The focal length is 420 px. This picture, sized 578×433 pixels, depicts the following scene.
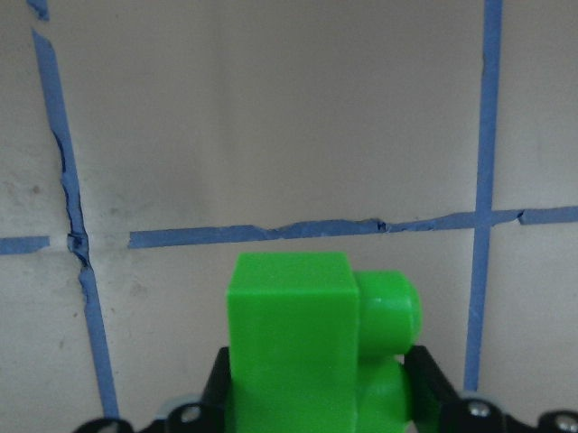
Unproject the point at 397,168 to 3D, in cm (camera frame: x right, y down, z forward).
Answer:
(6.1, -2.8, 24.2)

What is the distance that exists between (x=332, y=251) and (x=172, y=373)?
5.08 inches

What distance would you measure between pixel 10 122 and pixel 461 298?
280mm

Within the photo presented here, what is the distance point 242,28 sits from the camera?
219mm

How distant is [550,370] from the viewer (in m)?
0.280

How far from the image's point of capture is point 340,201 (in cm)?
24.5

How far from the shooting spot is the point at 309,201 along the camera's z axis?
244mm

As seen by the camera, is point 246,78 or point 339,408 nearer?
point 339,408

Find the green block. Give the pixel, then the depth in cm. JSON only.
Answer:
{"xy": [298, 353], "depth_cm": 12.6}

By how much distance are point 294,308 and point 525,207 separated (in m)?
0.192

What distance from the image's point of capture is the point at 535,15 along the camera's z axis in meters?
0.225

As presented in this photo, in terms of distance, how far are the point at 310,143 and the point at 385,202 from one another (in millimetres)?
56

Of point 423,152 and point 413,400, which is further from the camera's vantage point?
point 423,152

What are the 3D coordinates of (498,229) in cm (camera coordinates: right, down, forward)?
(12.5, 0.8, 25.4)

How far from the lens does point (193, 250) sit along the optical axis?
0.248m

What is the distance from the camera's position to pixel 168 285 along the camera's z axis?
0.252 metres

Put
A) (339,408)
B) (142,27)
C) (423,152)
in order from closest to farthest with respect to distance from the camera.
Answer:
1. (339,408)
2. (142,27)
3. (423,152)

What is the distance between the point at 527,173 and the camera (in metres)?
0.246
